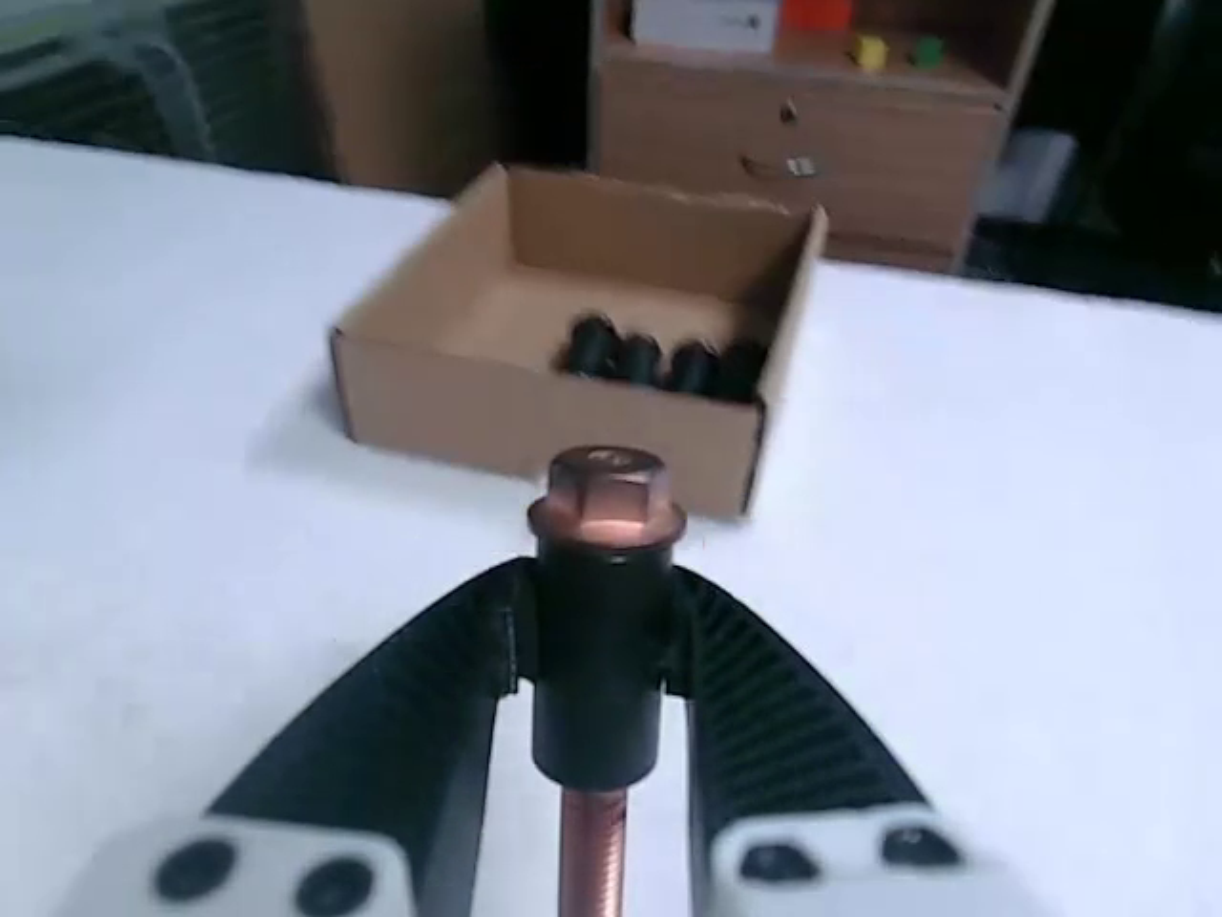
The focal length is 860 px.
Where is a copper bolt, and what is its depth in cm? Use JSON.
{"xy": [592, 816], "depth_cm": 13.0}
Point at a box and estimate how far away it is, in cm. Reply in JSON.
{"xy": [472, 362], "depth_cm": 27.7}
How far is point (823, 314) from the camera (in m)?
0.405
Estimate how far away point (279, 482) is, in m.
0.302
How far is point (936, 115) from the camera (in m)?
1.033
